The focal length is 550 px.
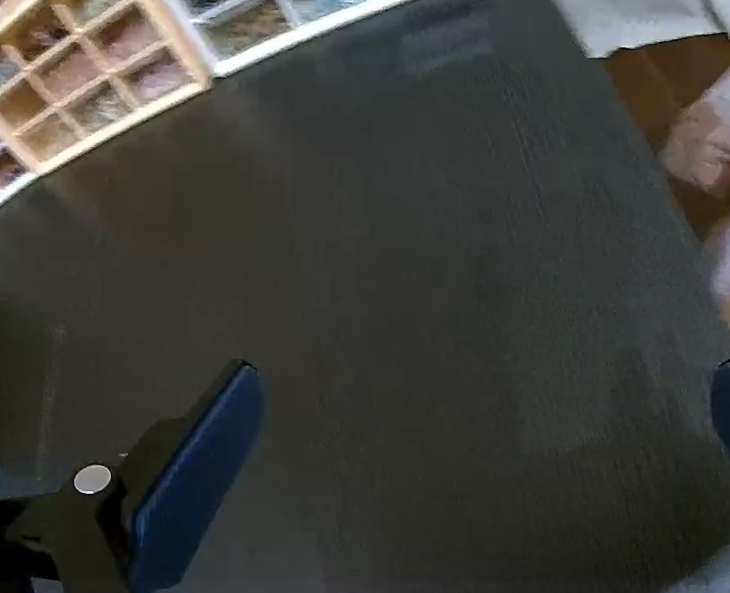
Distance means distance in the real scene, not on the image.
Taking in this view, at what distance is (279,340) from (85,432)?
0.114m

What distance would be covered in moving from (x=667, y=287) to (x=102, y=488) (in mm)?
157

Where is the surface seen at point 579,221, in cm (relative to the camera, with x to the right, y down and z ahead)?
(7.2, -2.5, 17.5)

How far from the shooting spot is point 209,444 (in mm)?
96

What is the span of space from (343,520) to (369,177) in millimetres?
135

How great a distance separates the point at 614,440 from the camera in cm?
13.9

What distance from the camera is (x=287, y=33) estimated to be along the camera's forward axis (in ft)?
0.997

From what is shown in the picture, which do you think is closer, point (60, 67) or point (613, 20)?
point (60, 67)

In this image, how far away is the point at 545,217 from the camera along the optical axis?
0.594 ft

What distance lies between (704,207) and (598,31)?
60.9 centimetres

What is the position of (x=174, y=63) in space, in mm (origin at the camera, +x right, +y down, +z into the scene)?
(-127, -139, 312)

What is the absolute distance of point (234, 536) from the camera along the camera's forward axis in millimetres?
175

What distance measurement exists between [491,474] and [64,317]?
240 mm

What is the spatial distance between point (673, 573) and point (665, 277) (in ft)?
0.298

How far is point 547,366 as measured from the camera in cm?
15.8

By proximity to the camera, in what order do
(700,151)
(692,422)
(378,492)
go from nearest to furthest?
(692,422)
(378,492)
(700,151)

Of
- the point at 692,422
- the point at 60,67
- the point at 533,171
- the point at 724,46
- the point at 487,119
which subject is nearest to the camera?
the point at 692,422

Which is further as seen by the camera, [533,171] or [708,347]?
[533,171]

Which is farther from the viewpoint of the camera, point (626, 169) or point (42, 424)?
point (42, 424)

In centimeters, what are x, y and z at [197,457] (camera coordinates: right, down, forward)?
(-3.0, 2.9, 9.1)

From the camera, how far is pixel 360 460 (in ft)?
0.557

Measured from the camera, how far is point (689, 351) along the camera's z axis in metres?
0.140

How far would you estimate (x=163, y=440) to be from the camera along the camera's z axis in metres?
0.091
